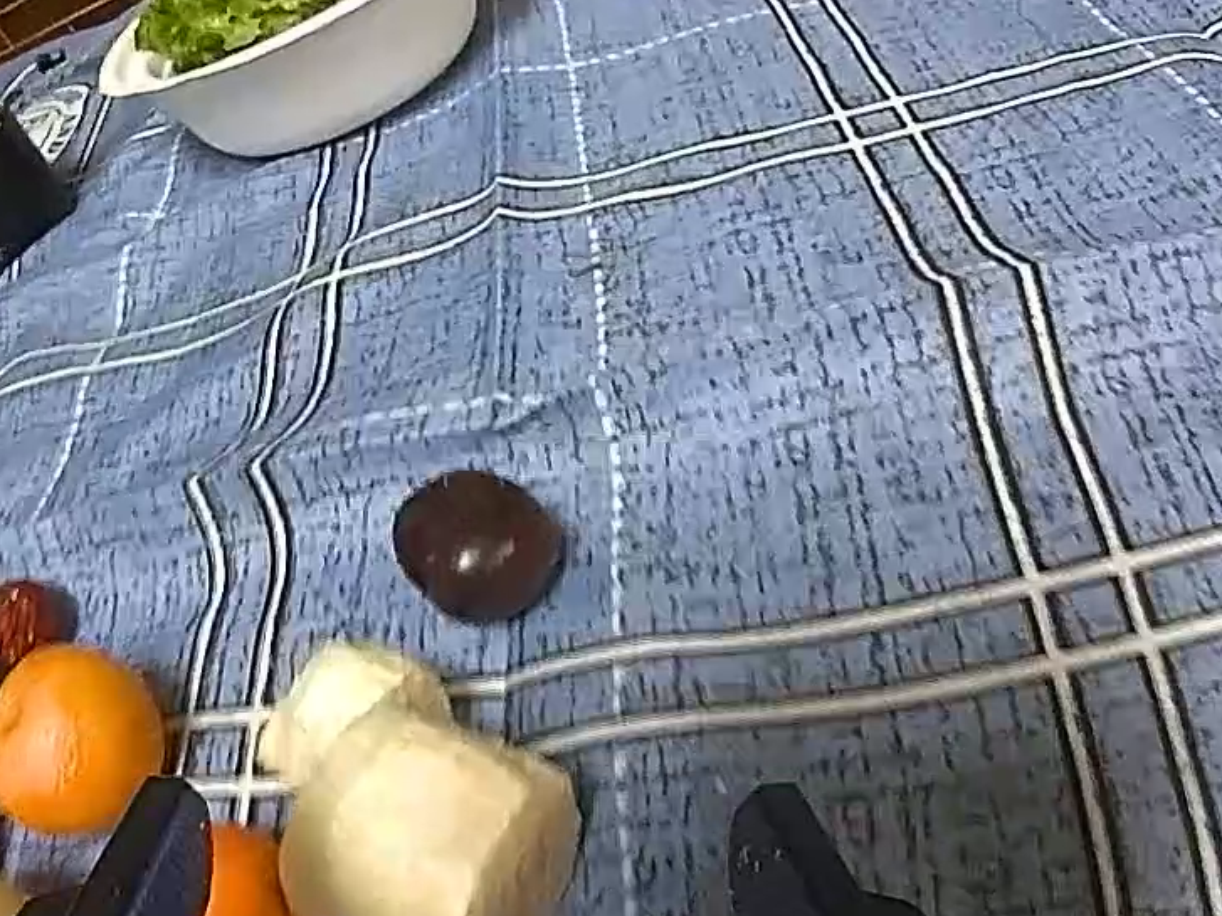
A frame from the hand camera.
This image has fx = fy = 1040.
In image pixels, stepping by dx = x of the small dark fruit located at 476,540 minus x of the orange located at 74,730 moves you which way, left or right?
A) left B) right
B) right

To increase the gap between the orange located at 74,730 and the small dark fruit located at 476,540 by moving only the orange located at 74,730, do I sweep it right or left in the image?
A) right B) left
B) left

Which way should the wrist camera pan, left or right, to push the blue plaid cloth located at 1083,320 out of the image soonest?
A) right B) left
B) left

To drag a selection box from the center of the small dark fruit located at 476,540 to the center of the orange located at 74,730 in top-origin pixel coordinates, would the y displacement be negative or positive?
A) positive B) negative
A) positive

